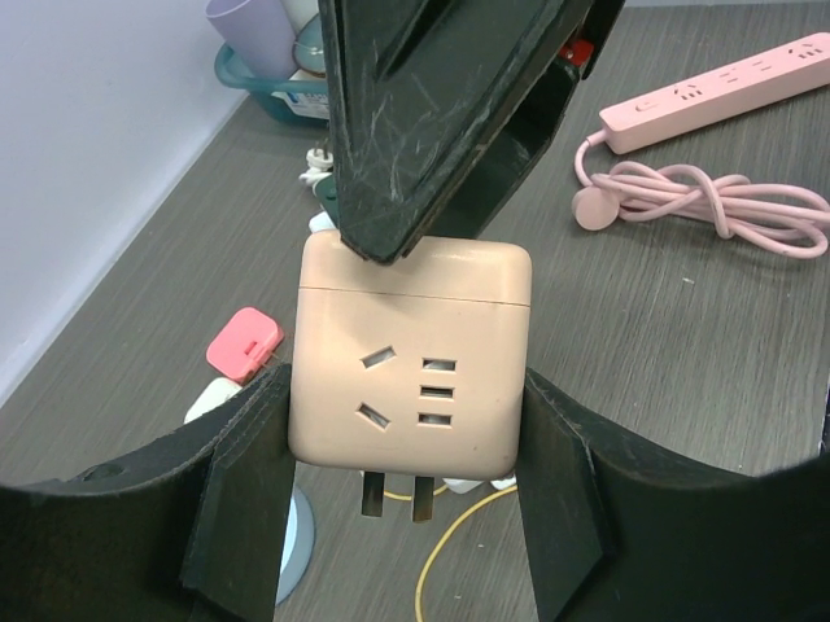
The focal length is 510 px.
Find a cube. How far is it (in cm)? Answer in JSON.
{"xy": [409, 363], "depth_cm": 11.8}
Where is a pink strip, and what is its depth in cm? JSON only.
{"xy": [720, 75], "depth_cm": 44.7}
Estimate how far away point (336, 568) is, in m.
0.357
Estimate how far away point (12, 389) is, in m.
0.562
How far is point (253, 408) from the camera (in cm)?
10.5
